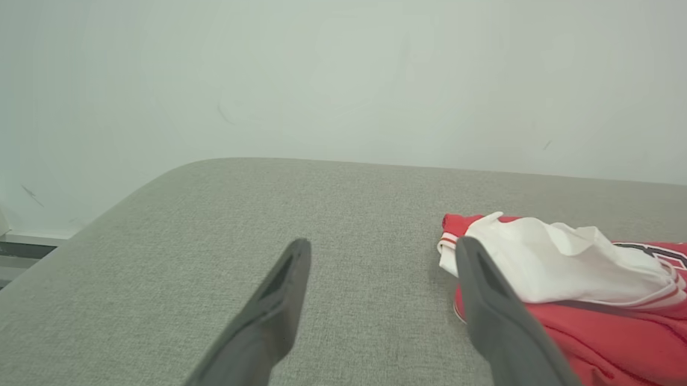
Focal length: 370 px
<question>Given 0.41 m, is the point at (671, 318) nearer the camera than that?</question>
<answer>yes</answer>
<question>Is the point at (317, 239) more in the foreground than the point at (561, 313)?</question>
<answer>no</answer>
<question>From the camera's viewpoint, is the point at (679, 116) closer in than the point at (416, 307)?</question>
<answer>no</answer>
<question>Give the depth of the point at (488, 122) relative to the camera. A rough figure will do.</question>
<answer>approximately 0.63 m</answer>
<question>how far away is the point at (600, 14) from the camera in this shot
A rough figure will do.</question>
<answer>approximately 0.54 m</answer>
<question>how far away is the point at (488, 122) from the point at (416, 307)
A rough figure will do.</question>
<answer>approximately 0.48 m</answer>
